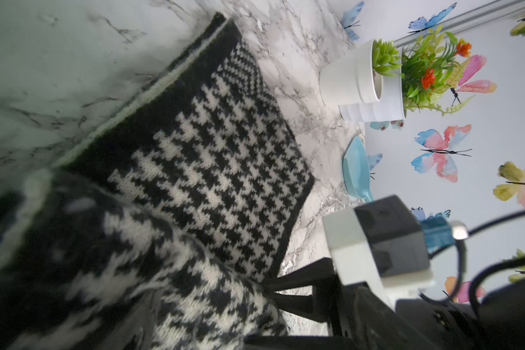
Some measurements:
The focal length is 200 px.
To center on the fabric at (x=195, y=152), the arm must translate left.
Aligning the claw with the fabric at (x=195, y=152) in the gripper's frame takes 4.5 cm to the left and 3.4 cm up.
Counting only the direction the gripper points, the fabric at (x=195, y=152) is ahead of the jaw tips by 9.5 cm.
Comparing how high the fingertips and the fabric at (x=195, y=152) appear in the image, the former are lower.
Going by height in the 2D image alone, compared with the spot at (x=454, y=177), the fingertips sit lower.
